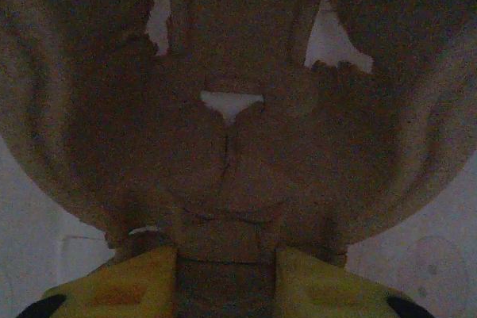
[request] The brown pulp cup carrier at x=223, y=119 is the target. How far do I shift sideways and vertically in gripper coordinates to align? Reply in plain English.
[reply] You'd move 0.1 centimeters left and 3.3 centimeters up.
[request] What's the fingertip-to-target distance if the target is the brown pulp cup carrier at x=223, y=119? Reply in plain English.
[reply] It's 4.8 centimeters.
